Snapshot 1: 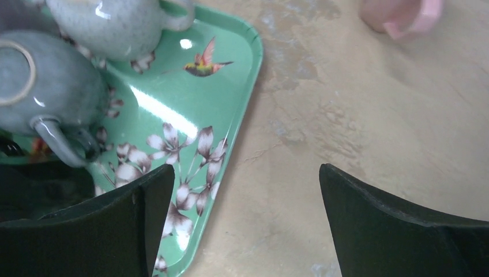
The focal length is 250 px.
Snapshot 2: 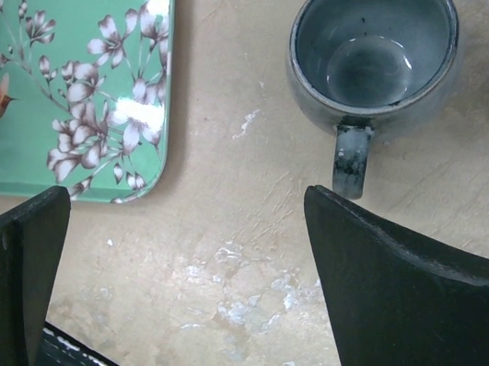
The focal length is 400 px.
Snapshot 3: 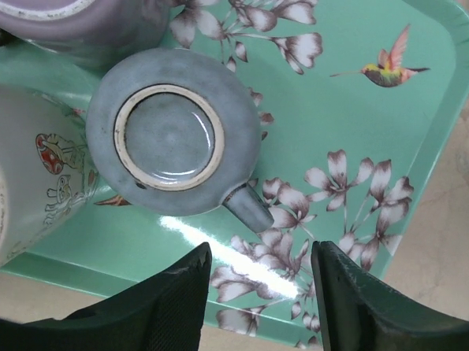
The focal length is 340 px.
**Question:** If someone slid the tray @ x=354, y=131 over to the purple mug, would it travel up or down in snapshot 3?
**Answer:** up

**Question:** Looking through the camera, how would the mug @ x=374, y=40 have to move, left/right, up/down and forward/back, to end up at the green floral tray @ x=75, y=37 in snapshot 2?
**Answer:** 236mm to the left, then 34mm up, then 113mm forward

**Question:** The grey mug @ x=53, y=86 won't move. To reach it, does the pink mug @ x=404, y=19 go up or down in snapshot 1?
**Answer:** down

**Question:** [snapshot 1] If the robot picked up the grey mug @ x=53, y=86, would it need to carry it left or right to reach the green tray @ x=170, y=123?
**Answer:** right

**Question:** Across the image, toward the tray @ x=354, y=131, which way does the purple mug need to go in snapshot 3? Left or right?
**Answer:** right

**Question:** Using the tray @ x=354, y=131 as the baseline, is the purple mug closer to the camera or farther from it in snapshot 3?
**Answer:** closer

